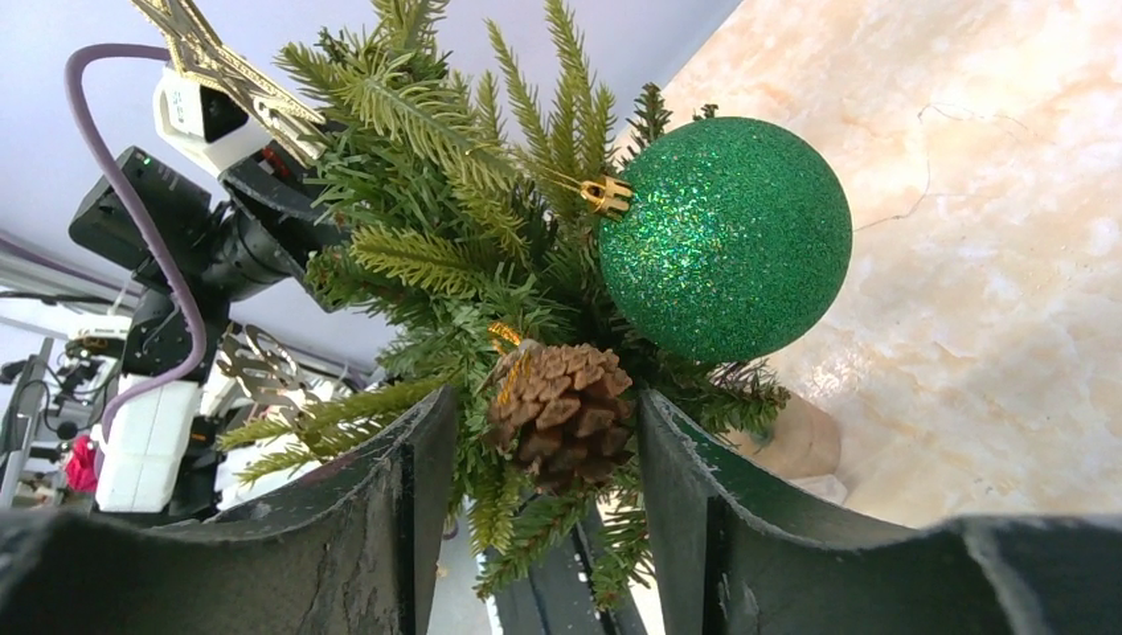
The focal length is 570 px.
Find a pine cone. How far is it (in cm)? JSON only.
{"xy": [559, 410], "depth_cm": 15.1}
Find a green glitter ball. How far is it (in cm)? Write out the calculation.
Location: (727, 250)
Opposite edges: (678, 353), (776, 126)
Size in pixels = √((776 - 678)² + (353 - 126)²) = 247 px
True size ≈ 7.1 cm
Depth = focal length × true size / size in pixels = 570 × 7.1 / 247 = 16.4 cm
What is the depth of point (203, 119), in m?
0.325
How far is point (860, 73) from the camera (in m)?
0.505
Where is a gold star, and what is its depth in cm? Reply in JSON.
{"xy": [204, 60], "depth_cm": 18.5}
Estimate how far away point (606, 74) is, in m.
0.737
